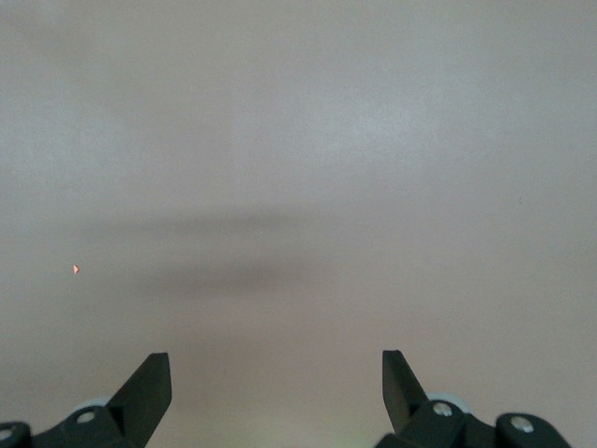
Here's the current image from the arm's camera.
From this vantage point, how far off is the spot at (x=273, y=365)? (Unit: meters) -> around 0.659 m
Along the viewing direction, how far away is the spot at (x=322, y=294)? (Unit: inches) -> around 24.9 in
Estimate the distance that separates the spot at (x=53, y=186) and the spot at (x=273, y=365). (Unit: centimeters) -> around 49.7 cm
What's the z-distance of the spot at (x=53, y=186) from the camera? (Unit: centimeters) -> around 61.5 cm
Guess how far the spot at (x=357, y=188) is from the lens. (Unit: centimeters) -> around 59.8 cm
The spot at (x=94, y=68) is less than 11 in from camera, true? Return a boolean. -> false
